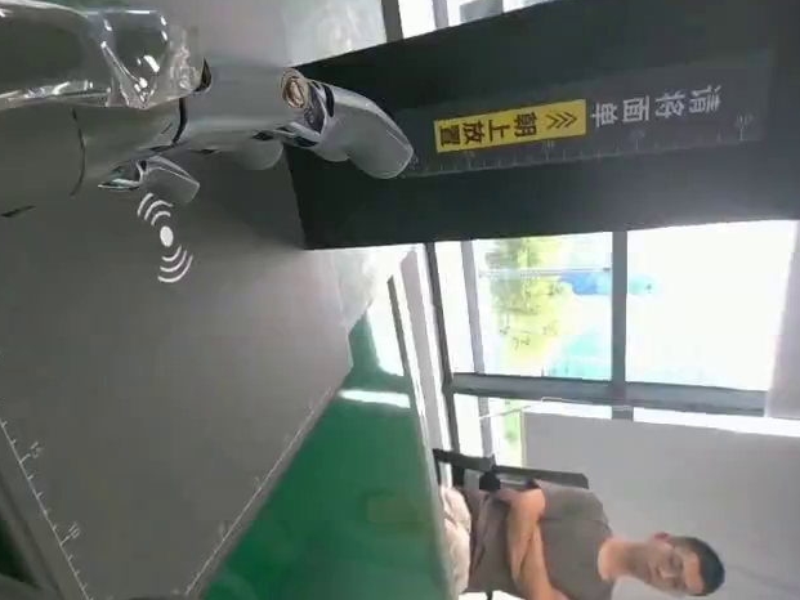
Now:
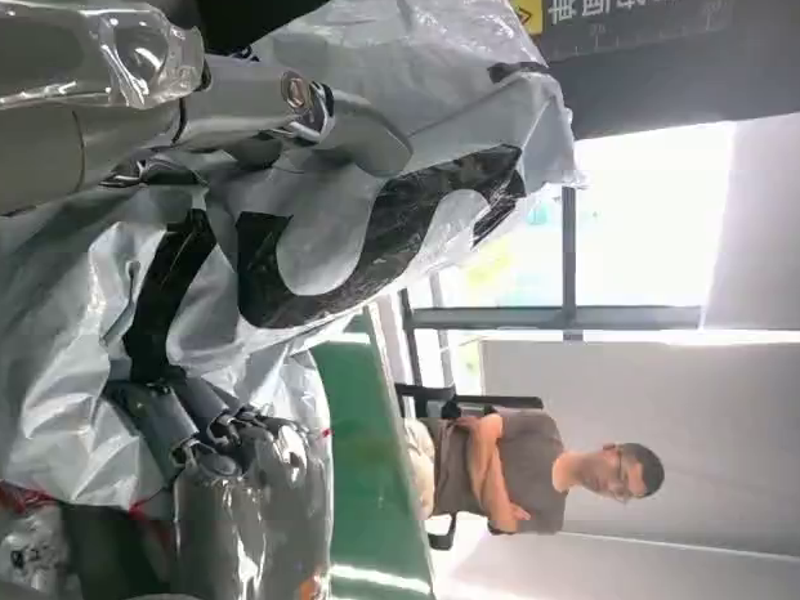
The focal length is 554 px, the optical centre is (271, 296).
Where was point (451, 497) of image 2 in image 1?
[487, 575]
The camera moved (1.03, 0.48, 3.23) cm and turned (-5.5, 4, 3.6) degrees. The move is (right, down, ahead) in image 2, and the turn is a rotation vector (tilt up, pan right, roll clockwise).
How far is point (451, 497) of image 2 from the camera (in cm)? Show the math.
In image 1: (487, 575)
Lens distortion: small
With the camera's turn undone = (487, 575) rotated by (5.5, -4, -3.6) degrees = (450, 494)
Shift in y = 494 - 497 = -3 px, too small to triangulate
Estimated depth ≈ 180.6 cm
